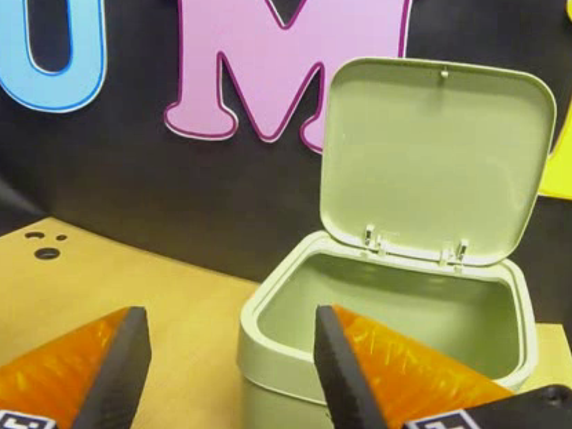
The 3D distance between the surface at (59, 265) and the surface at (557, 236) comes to 77.5 cm.
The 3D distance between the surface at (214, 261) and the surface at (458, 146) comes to 50.4 cm.
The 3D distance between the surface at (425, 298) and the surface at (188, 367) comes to 30.6 cm.
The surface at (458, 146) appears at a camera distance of 32.5 cm.
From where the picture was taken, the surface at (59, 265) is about 70.4 cm away.
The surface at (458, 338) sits 41.0 cm from the camera.
